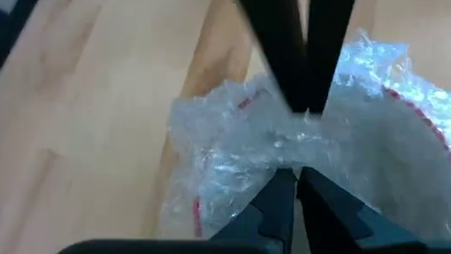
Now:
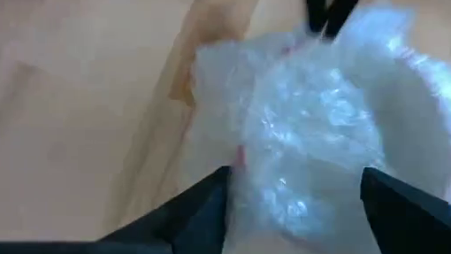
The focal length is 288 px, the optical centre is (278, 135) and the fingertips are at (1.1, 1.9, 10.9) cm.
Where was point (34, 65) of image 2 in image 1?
[54, 149]
